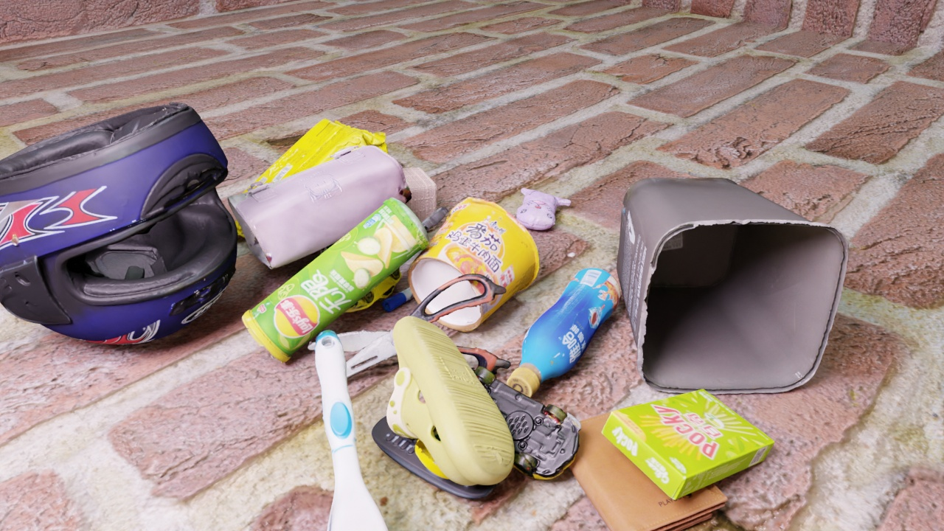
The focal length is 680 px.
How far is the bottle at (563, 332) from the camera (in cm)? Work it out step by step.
Edge pixels: (607, 272), (518, 391)
Physical span across the line of sight ≈ 16.8 cm
Span in the image = √((607 − 518)² + (391 − 272)²) = 149 px
Distance from the camera = focal length × physical span ÷ span in the image = 680 × 16.8 ÷ 149 = 76.7 cm
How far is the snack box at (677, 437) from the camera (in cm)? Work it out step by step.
Edge pixels: (602, 430), (773, 444)
Physical span across the line of sight ≈ 15.6 cm
Span in the image = √((773 − 602)² + (444 − 430)²) = 172 px
Distance from the camera = focal length × physical span ÷ span in the image = 680 × 15.6 ÷ 172 = 61.7 cm
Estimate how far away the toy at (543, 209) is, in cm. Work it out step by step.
Edge pixels: (520, 190), (570, 204)
Physical span across the line of sight ≈ 8.1 cm
Span in the image = √((570 − 520)² + (204 − 190)²) = 52 px
Distance from the camera = focal length × physical span ÷ span in the image = 680 × 8.1 ÷ 52 = 105.9 cm
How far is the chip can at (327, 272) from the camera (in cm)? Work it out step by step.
Edge pixels: (258, 343), (414, 215)
Physical span across the line of sight ≈ 22.8 cm
Span in the image = √((414 − 258)² + (343 − 215)²) = 202 px
Distance from the camera = focal length × physical span ÷ span in the image = 680 × 22.8 ÷ 202 = 76.8 cm
